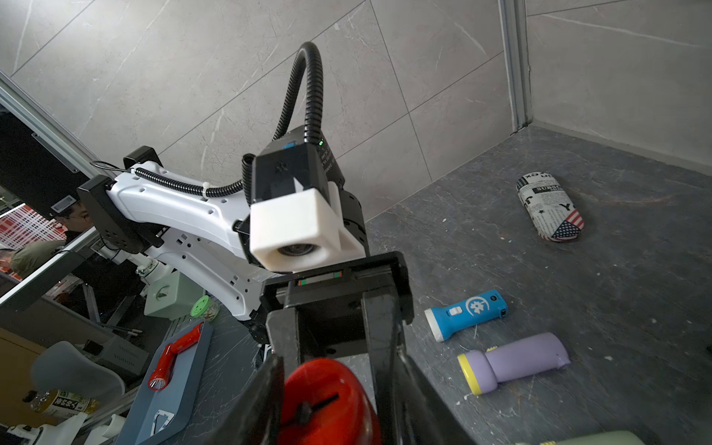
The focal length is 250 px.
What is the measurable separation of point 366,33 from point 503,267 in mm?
540

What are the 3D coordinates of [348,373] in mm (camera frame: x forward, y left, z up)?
(87, -2, -49)

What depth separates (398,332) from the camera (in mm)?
136

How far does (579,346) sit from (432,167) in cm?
53.5

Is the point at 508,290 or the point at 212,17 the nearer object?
the point at 508,290

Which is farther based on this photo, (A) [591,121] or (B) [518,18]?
(B) [518,18]

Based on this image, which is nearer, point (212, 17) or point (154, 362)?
point (212, 17)

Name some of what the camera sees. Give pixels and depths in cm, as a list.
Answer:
- blue flashlight (466, 313): 38.0 cm
- grey tray (188, 369): 59.1 cm
- table (578, 308): 34.1 cm
- case (551, 207): 42.0 cm
- bottle (58, 402): 78.4 cm

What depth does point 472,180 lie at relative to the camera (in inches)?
24.43

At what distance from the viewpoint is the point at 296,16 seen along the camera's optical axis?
531 mm

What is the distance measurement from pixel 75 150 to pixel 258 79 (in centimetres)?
44.3

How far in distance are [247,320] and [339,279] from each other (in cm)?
36.7

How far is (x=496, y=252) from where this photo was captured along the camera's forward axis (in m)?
0.458

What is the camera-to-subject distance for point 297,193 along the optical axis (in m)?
0.098

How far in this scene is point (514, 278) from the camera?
410mm

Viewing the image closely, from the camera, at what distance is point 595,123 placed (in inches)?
20.76

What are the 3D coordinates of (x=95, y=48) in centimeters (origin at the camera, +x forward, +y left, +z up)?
(50.2, 49.8, 32.9)

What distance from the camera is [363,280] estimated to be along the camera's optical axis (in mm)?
156
